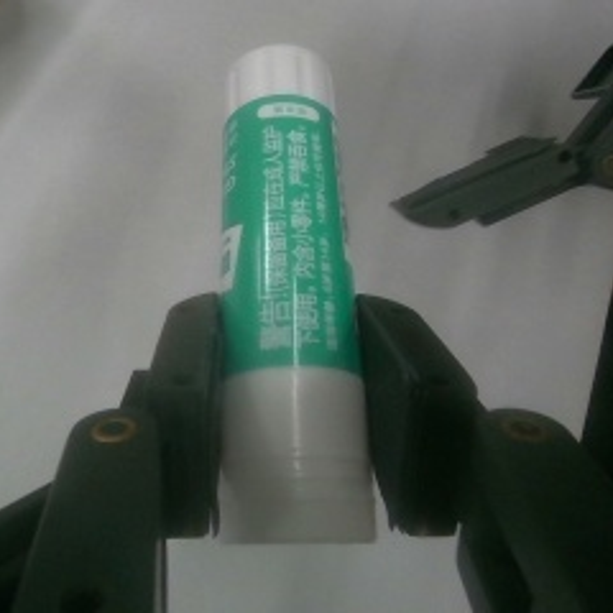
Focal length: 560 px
Q1. What's the depth of the glue stick in this frame? Roughly is fine.
A1. about 74 mm

Q2. How much is the width of the glue stick? Roughly is fine.
A2. about 20 mm

